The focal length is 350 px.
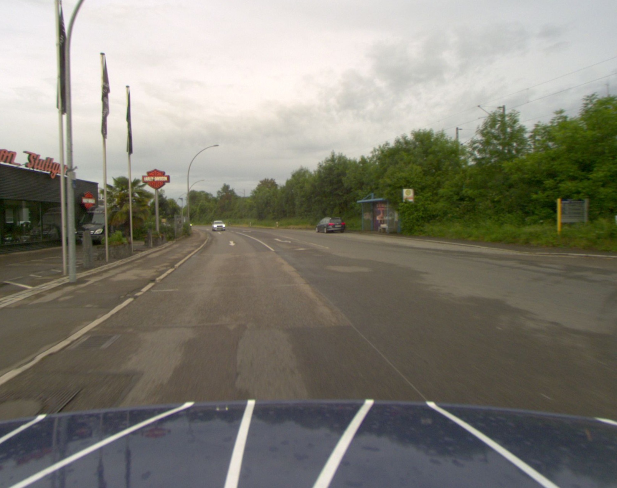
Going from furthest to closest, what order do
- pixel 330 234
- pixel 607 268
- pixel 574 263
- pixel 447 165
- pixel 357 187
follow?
pixel 357 187 → pixel 330 234 → pixel 447 165 → pixel 574 263 → pixel 607 268

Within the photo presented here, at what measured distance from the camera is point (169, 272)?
10.8 meters

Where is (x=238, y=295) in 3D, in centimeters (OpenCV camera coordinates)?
(-163, 115, 773)

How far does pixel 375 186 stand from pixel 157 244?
20760 mm

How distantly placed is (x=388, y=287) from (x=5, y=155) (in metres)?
18.0

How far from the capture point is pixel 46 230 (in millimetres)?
20259

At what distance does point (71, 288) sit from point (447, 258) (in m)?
12.1

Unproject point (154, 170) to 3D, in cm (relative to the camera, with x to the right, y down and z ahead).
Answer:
(-1095, -512, 2281)

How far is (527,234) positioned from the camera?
18.7 metres

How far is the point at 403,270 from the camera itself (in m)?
10.8

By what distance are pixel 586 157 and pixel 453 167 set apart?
11.0 meters

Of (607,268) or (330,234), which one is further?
(330,234)

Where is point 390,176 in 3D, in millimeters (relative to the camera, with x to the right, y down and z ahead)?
(6119, -5405, 29044)

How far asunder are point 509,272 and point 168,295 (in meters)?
8.86

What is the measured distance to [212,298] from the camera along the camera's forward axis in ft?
24.3

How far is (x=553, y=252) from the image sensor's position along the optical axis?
15.7m

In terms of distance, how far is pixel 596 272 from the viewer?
10.4 m

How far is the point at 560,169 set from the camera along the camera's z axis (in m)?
17.9

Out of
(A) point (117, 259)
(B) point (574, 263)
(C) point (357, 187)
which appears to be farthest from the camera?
(C) point (357, 187)

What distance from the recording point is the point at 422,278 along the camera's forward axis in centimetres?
951

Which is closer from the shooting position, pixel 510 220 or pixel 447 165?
pixel 510 220

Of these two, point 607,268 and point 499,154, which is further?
point 499,154

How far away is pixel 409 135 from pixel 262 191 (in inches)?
1650
